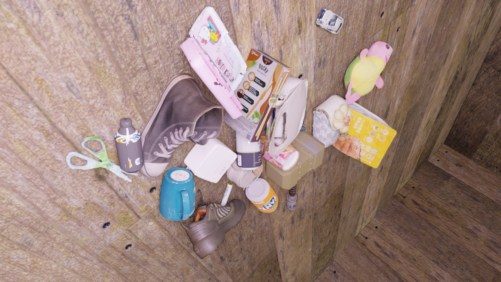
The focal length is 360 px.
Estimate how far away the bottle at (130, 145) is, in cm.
68.1
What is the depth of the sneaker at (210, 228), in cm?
99.3
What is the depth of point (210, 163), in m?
0.849
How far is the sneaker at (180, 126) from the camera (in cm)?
71.5
